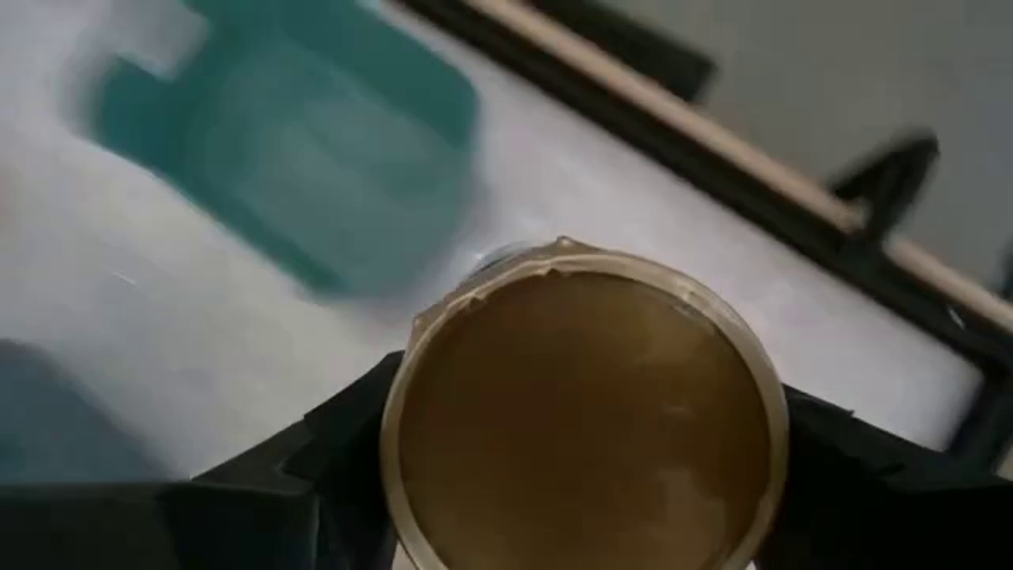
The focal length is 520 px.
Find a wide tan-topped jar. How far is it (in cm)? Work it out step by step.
Location: (586, 434)
Edges: (388, 403), (782, 403)
Apparent size = 782 - 388 = 394 px
True size ≈ 5.9 cm
Distance = focal length · true size / apparent size = 520 · 5.9 / 394 = 7.8 cm
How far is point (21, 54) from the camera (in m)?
0.368
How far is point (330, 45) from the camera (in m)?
0.345
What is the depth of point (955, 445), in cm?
30.0
